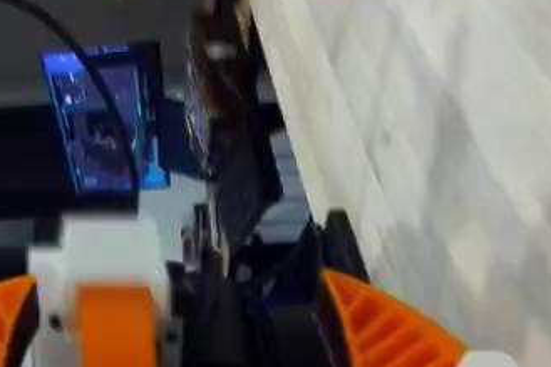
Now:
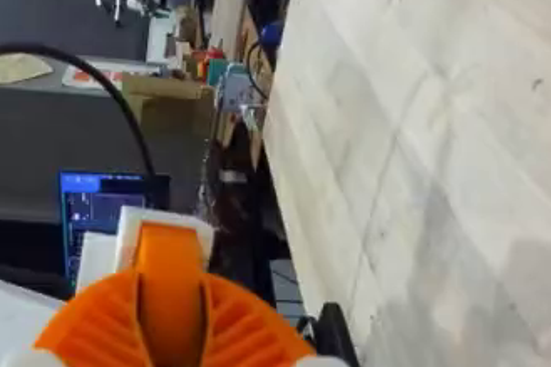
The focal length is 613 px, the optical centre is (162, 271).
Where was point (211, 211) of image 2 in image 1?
[203, 92]
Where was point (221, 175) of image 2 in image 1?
[208, 50]
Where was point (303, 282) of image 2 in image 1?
[305, 172]
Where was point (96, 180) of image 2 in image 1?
[81, 58]
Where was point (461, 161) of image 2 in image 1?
[474, 63]
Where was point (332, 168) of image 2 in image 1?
[326, 48]
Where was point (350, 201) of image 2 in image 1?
[349, 92]
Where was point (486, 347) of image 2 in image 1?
[510, 297]
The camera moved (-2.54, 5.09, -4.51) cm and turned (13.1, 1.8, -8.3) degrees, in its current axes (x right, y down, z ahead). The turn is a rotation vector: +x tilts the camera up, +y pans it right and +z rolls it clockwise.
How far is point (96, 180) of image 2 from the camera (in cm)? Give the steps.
Match in image 1: (81, 58)
Lens distortion: small
Without the rotation = (81, 58) rotated by (-13.1, -1.8, 8.3) degrees = (86, 195)
Parallax in y = 195 - 180 = 15 px
Pixels from centre = 195 - 271 = -76 px
Depth = (focal length · move down - pixels from centre · move ahead) / parallax = (613 · 5.09 - (-76) · (-4.51)) / 15 = (3120.17 - 342.76) / 15 = 2777.41 / 15 = 185.2 cm
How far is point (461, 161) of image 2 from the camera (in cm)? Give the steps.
Match in image 1: (474, 63)
Lens distortion: small
Without the rotation = (474, 63) rotated by (-13.1, -1.8, 8.3) degrees = (453, 254)
Parallax in y = 254 - 161 = 93 px
Pixels from centre = 254 - 271 = -17 px
Depth = (focal length · move down - pixels from centre · move ahead) / parallax = (613 · 5.09 - (-17) · (-4.51)) / 93 = (3120.17 - 76.67) / 93 = 3043.5 / 93 = 32.7 cm
